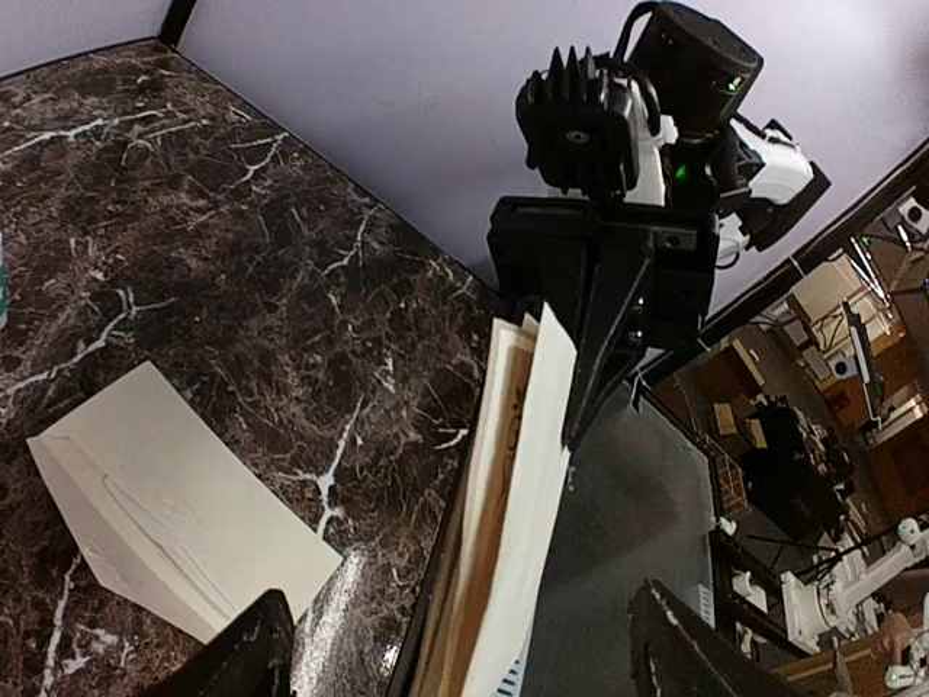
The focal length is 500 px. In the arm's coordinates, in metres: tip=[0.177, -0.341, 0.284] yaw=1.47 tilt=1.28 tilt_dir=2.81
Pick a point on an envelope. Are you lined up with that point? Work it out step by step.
Envelope: pixel (179, 530)
Where the gripper would land if it went straight down: (211, 675)
Offset right in the picture ≈ -0.043 m
Offset up in the picture ≈ 0.091 m
Picture right, in the arm's axes = (cos(yaw), sin(yaw)) = (cos(1.47), sin(1.47)) = (0.101, 0.995)
Picture up, in the arm's axes = (-sin(yaw), cos(yaw)) = (-0.995, 0.101)
Move = offset right · picture right + offset up · picture up = -0.043 · (0.101, 0.995) + 0.091 · (-0.995, 0.101) = (-0.095, -0.034) m
Goal = tip + move = (0.177, -0.341) + (-0.095, -0.034) = (0.082, -0.375) m
Distance to move = √((-0.095)² + (-0.034)²) = 0.101 m
Lined up (within 0.02 m)? 0.101 ≥ 0.02, so no
